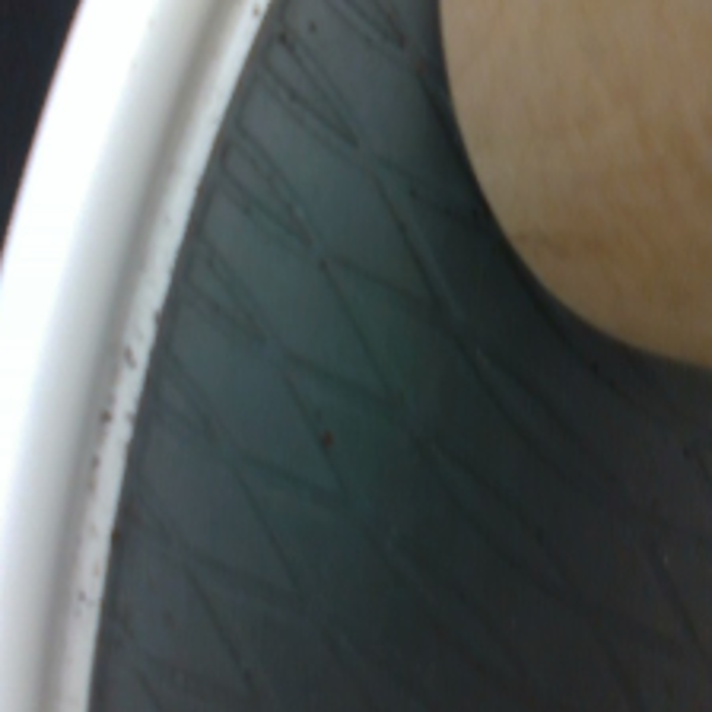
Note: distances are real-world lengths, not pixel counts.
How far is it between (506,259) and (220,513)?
0.042 metres

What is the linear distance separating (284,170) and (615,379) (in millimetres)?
46

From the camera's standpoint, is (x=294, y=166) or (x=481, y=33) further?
(x=294, y=166)

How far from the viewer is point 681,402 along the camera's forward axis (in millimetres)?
102

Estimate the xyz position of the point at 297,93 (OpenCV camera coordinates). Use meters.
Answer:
(-0.009, -0.022, 0.097)

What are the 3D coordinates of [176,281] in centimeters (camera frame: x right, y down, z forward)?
(-2.3, -0.6, 9.6)

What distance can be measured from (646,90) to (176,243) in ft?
0.204

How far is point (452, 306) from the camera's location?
100 mm

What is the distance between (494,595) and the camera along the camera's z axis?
0.101 meters

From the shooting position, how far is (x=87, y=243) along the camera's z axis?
88 mm

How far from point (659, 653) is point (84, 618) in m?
0.073

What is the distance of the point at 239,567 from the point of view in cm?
9.8

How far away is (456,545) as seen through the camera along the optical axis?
0.100 metres

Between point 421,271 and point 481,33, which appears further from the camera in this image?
point 421,271

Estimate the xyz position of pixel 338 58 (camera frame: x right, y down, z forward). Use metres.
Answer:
(-0.004, -0.025, 0.098)

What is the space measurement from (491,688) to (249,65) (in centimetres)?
6.1

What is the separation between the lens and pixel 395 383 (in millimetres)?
99

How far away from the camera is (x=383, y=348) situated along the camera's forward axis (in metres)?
0.099

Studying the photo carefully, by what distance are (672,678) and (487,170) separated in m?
0.053

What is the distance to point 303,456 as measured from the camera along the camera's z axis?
9.9cm
